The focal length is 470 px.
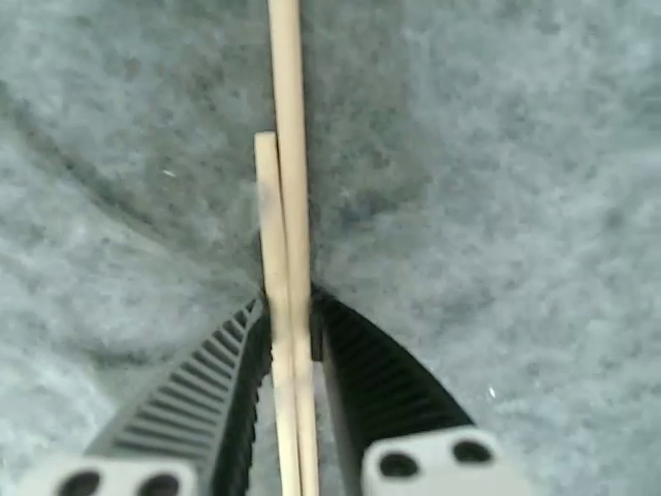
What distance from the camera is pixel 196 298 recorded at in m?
0.129

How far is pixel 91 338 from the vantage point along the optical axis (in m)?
0.136

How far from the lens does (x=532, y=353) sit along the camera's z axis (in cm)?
13.6

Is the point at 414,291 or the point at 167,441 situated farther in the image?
the point at 414,291

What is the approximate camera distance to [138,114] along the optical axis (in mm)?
103

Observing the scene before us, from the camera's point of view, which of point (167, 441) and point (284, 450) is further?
point (284, 450)

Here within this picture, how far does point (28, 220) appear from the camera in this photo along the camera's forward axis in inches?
4.64

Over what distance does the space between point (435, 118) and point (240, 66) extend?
1.68 inches

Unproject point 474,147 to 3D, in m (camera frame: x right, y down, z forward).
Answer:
(0.034, -0.022, 0.104)

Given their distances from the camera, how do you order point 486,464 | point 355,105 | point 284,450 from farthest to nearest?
point 284,450, point 355,105, point 486,464

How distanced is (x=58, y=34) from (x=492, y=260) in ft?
0.362

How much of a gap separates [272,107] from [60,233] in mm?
64

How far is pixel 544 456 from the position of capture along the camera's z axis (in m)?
0.161

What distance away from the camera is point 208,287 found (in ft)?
0.418

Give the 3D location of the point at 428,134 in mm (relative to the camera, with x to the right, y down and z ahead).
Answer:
(23, -25, 104)

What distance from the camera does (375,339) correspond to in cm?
10.3

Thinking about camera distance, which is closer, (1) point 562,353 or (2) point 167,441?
(2) point 167,441

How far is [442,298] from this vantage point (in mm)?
127

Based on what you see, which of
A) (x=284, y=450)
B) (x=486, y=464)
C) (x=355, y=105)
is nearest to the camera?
(x=486, y=464)

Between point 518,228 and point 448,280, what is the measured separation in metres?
0.022

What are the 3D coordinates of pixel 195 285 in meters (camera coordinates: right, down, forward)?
(-0.034, 0.010, 0.127)

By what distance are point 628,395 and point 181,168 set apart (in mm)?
145
